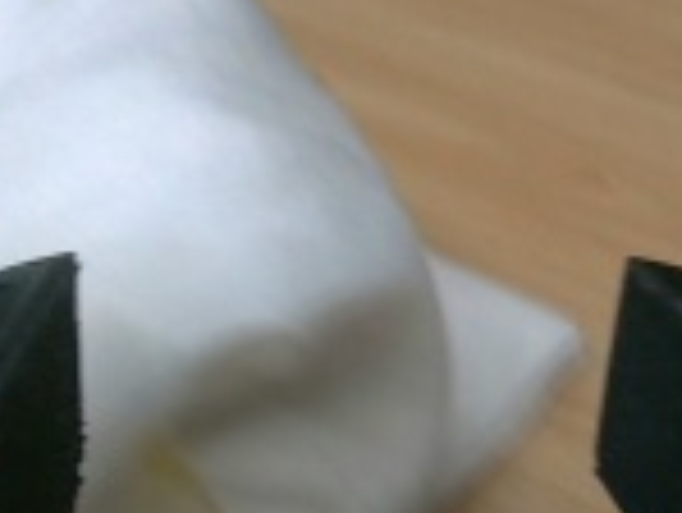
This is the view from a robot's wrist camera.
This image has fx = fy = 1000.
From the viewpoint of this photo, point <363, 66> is 344 mm away.
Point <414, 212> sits 289 mm from the camera.
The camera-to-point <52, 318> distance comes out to 84 mm.
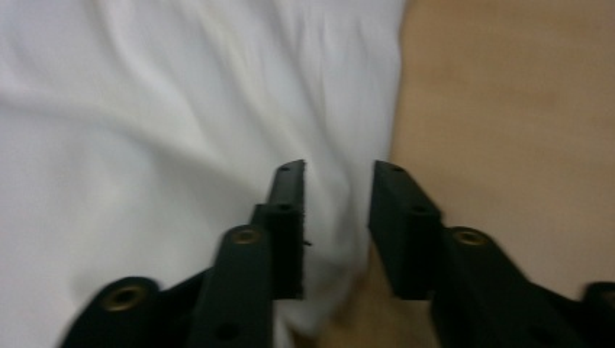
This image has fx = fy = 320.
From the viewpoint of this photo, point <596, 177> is 133 mm away.
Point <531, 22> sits 171 mm from the camera.
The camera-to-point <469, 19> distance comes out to 178 mm.
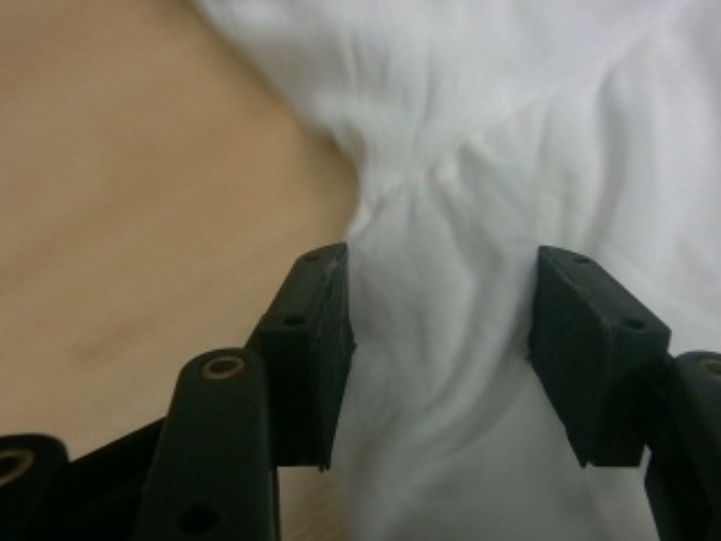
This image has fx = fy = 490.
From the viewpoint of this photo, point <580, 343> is 77 mm away.
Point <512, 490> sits 89 mm from the camera.
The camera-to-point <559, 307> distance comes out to 86 mm.
